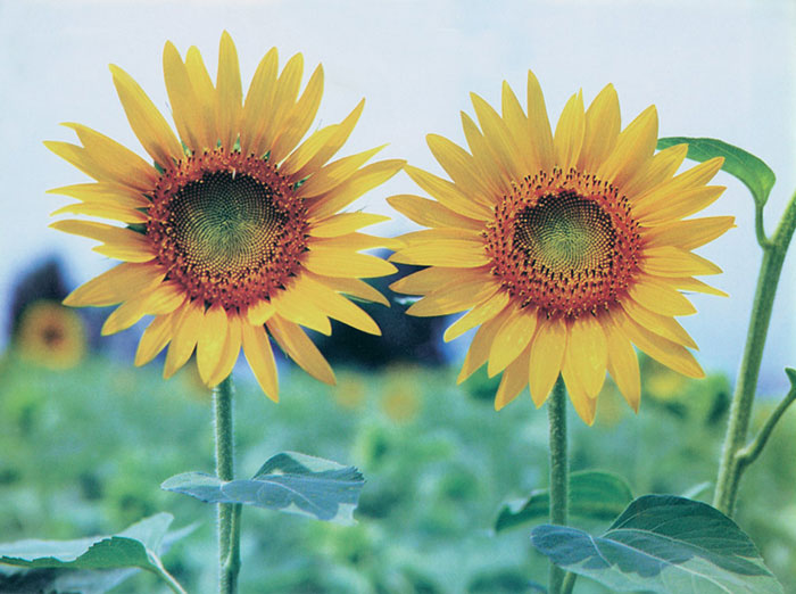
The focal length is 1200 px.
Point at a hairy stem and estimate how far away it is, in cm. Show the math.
Pixel: (226, 473)
Edge pixels: (224, 380), (229, 592)
Span in pixels = sqrt((229 - 224)^2 + (592 - 380)^2) = 212 px
True span ≈ 12.6 cm
Depth = focal length * true span / span in pixels = 1200 * 12.6 / 212 = 71.3 cm
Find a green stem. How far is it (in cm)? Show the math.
Pixel: (558, 471)
Edge pixels: (558, 378), (558, 592)
Span in pixels = 592 - 378 = 214 px
True span ≈ 13.0 cm
Depth = focal length * true span / span in pixels = 1200 * 13.0 / 214 = 72.9 cm
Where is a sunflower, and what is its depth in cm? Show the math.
Pixel: (226, 217)
Edge pixels: (165, 47), (325, 381)
Span in pixels = sqrt((325 - 165)^2 + (381 - 47)^2) = 370 px
True span ≈ 23.0 cm
Depth = focal length * true span / span in pixels = 1200 * 23.0 / 370 = 74.6 cm
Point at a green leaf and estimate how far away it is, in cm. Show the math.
Pixel: (283, 488)
Edge pixels: (163, 484), (361, 488)
Span in pixels = sqrt((361 - 163)^2 + (488 - 484)^2) = 198 px
True span ≈ 10.9 cm
Depth = focal length * true span / span in pixels = 1200 * 10.9 / 198 = 66.1 cm
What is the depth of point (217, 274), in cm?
74.9
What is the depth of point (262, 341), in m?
0.726
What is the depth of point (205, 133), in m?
0.741
